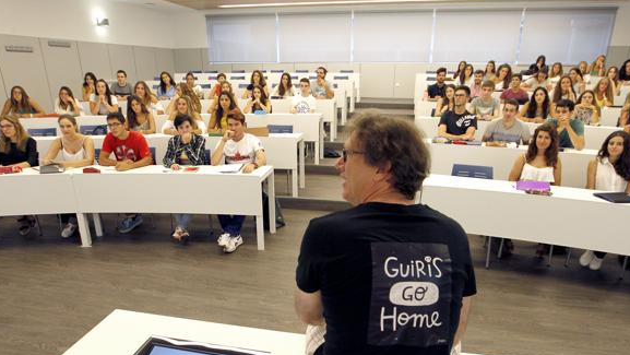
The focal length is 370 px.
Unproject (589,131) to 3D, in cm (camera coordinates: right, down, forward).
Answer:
(322, -54, 434)

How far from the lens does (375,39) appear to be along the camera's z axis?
35.8 ft

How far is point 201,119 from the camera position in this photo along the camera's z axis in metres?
4.88

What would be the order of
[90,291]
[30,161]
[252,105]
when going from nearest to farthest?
[90,291]
[30,161]
[252,105]

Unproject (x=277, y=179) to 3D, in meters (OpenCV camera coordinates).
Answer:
(-0.53, 0.03, 5.26)

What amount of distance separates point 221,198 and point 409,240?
270cm

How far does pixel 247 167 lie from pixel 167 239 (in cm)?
116

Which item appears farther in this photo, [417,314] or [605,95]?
[605,95]

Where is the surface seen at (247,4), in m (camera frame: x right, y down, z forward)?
(-1.85, -4.70, 10.16)

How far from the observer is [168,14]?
1202cm

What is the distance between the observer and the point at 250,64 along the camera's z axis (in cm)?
1196

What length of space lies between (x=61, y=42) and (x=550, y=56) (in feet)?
39.9

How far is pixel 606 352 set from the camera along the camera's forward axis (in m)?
2.19

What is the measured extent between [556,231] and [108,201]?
3716 millimetres

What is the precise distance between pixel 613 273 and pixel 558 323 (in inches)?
41.4

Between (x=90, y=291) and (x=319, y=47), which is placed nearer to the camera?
(x=90, y=291)

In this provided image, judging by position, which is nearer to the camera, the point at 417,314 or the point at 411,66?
the point at 417,314

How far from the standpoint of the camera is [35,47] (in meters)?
7.49

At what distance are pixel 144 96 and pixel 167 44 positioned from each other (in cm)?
750

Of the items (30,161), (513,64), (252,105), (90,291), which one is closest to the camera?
(90,291)

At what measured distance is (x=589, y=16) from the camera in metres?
9.70

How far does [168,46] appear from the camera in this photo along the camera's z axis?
12182 mm

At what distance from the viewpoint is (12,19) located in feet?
23.2
